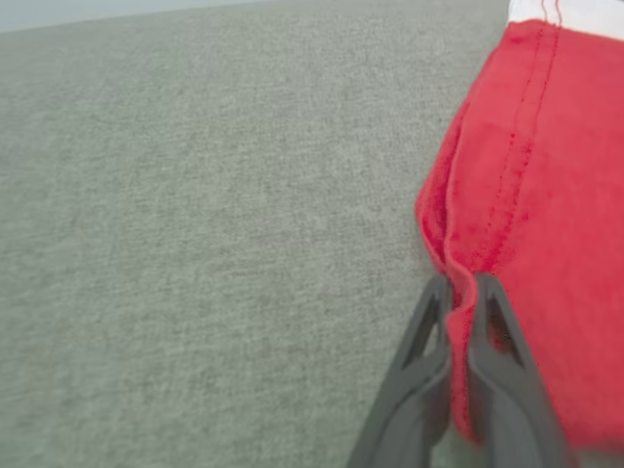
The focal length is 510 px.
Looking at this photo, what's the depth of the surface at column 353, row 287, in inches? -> 4.8 in
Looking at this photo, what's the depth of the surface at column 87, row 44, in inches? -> 10.1 in
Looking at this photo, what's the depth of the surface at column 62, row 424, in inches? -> 4.6 in
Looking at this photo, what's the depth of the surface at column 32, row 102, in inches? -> 8.7 in
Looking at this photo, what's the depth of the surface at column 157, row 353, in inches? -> 4.8 in
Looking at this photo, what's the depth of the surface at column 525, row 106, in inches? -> 6.2 in
